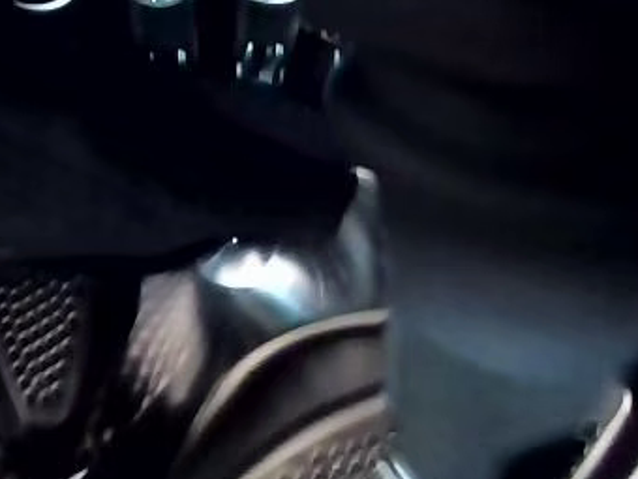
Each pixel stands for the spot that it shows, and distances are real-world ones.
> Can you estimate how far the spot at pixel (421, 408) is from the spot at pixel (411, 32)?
Approximately 65 millimeters.
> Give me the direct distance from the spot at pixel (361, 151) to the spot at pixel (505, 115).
Approximately 17 millimeters.
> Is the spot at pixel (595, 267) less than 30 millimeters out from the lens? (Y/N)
N.
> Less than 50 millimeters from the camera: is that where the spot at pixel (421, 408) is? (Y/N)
N.
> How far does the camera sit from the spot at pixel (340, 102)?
Approximately 68 millimeters.
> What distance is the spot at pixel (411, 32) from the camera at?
Approximately 59 millimeters.
